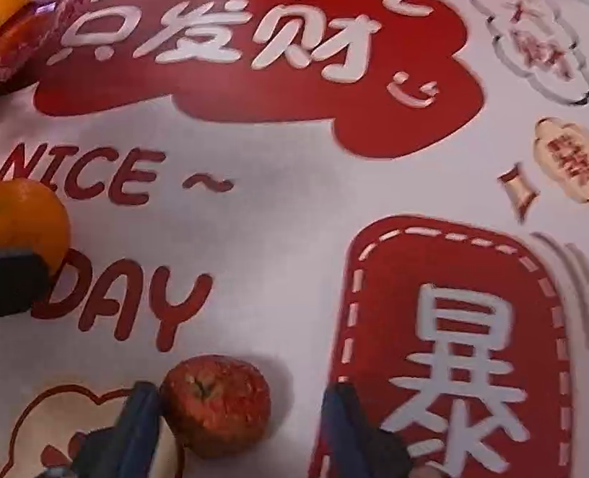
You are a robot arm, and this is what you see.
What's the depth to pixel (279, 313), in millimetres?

around 152 millimetres

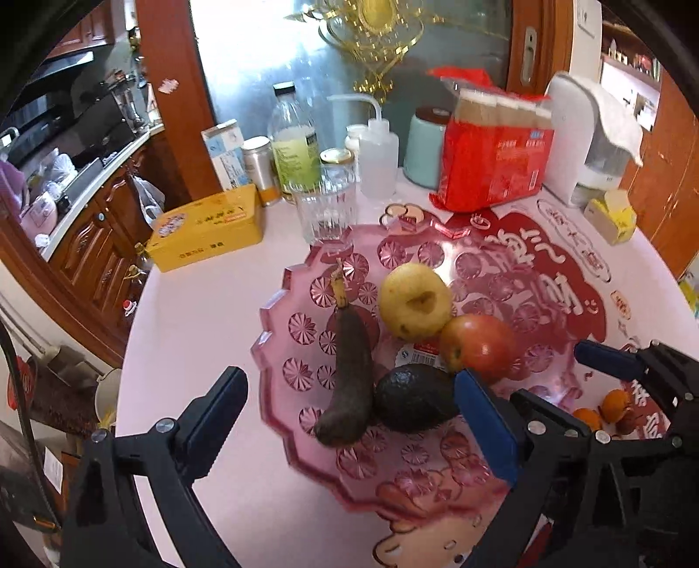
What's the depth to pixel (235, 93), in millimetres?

around 337 millimetres

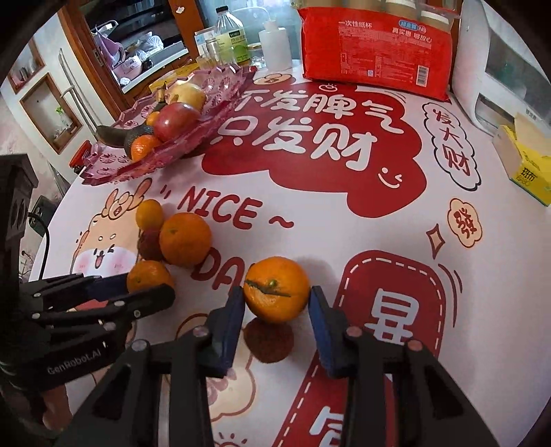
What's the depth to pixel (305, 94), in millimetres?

around 281 millimetres

